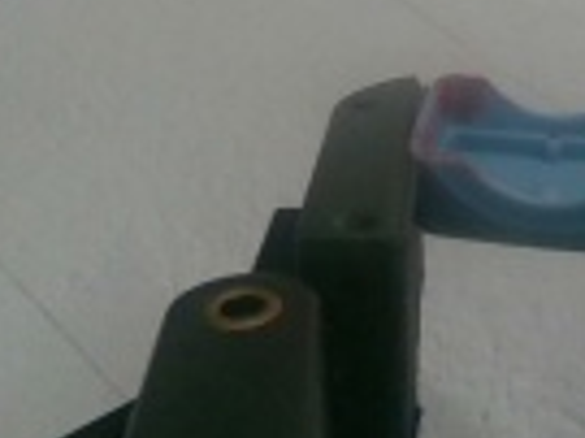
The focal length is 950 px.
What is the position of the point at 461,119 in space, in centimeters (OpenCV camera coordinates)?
(1.5, -0.9, 8.0)

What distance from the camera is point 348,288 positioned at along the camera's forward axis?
6.5 centimetres

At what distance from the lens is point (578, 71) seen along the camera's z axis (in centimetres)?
18.1

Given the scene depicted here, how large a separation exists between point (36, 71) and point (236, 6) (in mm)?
40

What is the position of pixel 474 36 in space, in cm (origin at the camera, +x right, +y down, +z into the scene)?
(3.7, -3.7, 18.6)

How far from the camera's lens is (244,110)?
0.174 meters

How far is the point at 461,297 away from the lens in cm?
15.2

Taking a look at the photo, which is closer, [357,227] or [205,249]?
[357,227]

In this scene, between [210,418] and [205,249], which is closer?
[210,418]

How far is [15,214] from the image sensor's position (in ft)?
0.529

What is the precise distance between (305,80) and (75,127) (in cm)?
4.1

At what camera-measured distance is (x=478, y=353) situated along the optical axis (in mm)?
146

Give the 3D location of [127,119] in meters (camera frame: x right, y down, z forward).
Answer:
(-0.028, -0.018, 0.174)

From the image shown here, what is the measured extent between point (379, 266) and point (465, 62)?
12.6 cm

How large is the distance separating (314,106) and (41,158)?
0.047 meters

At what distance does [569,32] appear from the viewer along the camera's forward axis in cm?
18.7

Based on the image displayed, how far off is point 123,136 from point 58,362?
0.042m

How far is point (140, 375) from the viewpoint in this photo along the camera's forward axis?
145 millimetres

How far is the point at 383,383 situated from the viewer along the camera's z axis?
0.067 m

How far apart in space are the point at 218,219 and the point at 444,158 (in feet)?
0.288
